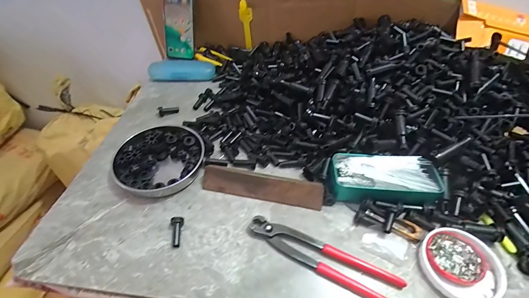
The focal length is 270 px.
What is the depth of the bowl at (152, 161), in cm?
43.7
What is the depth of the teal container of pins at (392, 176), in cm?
40.3
